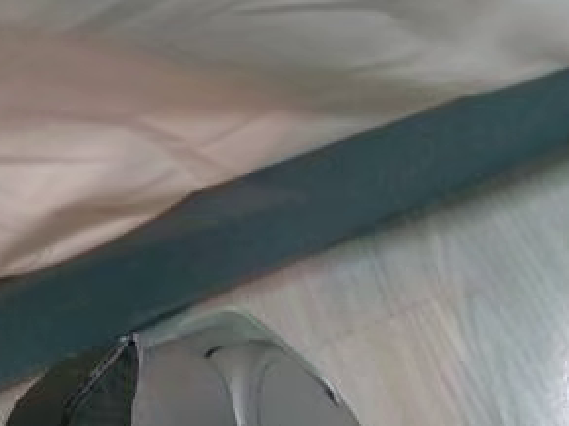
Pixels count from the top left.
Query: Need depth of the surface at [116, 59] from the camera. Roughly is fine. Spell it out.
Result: two hundred sixty-four millimetres
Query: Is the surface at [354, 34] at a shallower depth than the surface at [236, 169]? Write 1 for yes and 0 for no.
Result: 1
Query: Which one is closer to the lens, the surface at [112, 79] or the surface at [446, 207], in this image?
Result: the surface at [112, 79]
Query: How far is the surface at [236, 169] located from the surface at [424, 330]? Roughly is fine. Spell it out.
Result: two hundred seventy-three millimetres
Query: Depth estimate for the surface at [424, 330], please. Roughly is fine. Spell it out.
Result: five hundred sixty-seven millimetres
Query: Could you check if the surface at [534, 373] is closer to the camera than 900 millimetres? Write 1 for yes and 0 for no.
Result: 1
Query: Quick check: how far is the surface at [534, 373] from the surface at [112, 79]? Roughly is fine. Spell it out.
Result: three hundred ninety-three millimetres
